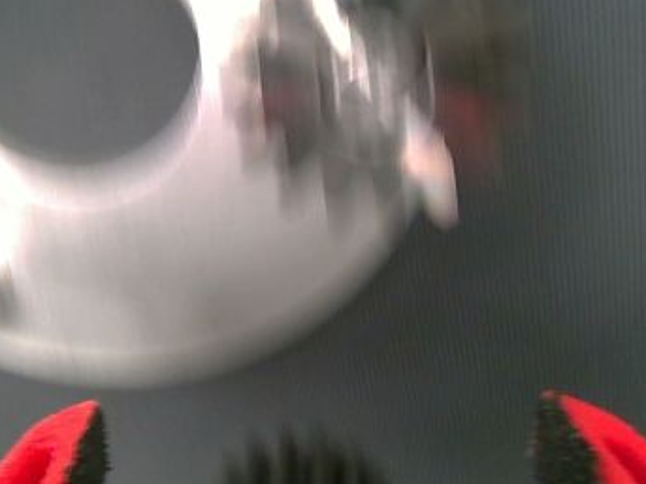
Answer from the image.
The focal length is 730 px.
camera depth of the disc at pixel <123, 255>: 14.6 centimeters
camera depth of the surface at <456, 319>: 15.9 centimeters
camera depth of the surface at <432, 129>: 13.6 centimeters
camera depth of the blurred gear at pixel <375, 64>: 12.6 centimeters
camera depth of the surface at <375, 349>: 16.2 centimeters
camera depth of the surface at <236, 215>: 14.2 centimeters
